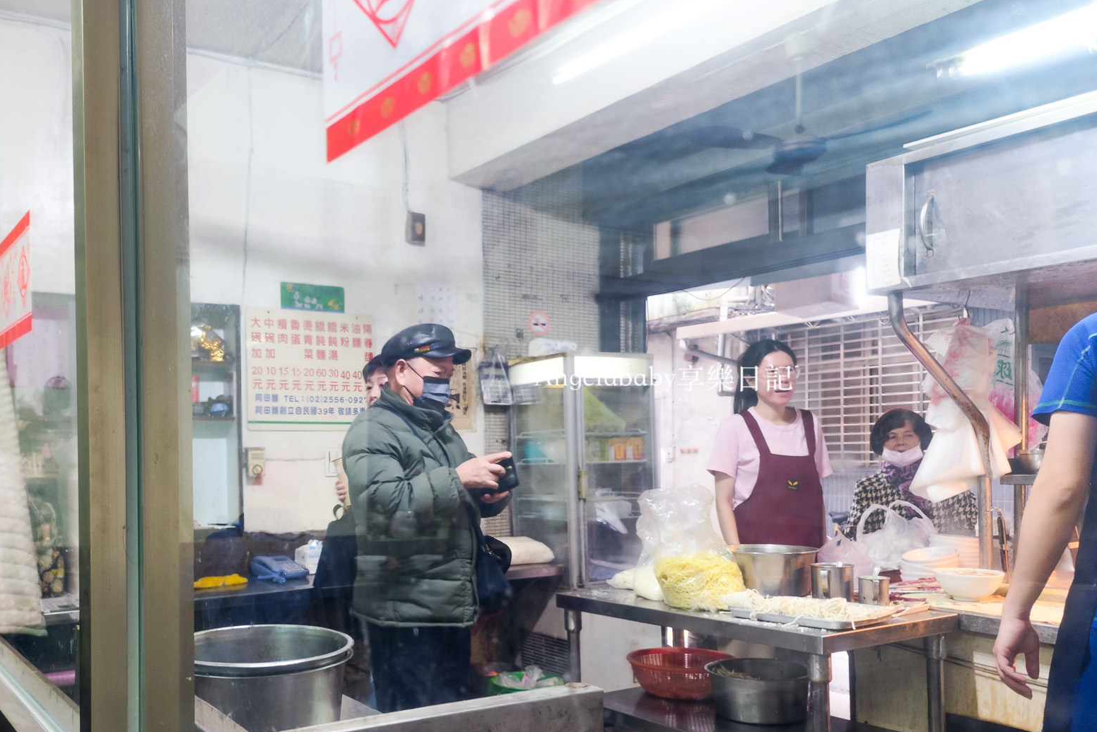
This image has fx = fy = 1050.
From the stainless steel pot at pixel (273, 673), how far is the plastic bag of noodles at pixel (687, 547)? The distance is about 1.1 metres.
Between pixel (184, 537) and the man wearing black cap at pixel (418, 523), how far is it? Looks like 0.8 metres.
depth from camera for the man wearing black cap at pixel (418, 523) 3.1 metres or so.
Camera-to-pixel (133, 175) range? It's about 2.6 metres away.
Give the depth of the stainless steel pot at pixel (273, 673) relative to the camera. 2.8 metres, roughly.
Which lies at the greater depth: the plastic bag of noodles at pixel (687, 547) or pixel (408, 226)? Pixel (408, 226) lies farther out.
